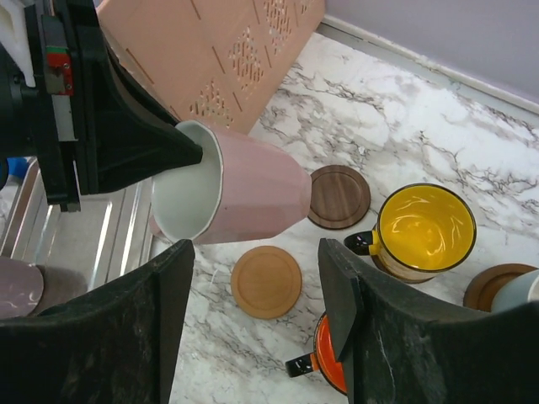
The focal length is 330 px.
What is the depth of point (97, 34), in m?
0.148
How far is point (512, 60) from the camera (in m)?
0.417
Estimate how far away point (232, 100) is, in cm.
42.4
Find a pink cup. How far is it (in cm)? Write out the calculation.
Pixel: (248, 191)
Endpoints: (227, 241), (236, 134)
Span in pixels = sqrt((236 - 227)**2 + (241 - 134)**2) = 107 px
Actual span ~ 7.3 cm
Depth = focal length * actual span / span in pixels = 330 * 7.3 / 107 = 22.5 cm
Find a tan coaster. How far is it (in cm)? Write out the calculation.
Pixel: (266, 273)
Endpoints: (266, 246), (266, 318)
Span in pixels = 318 - 246 = 72 px
Actual span ~ 8.9 cm
Depth = focal length * actual span / span in pixels = 330 * 8.9 / 72 = 40.8 cm
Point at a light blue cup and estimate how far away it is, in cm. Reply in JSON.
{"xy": [520, 290], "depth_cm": 28.2}
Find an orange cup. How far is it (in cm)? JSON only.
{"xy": [321, 359], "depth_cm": 29.6}
